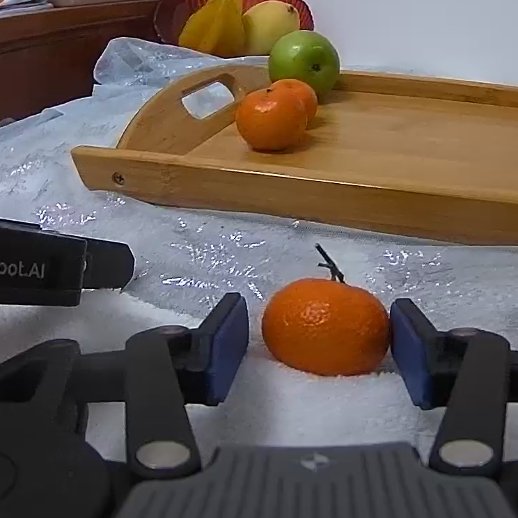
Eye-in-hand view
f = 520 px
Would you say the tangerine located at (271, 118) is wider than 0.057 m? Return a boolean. false
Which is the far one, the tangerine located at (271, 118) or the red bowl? red bowl
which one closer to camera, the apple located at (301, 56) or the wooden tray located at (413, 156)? wooden tray
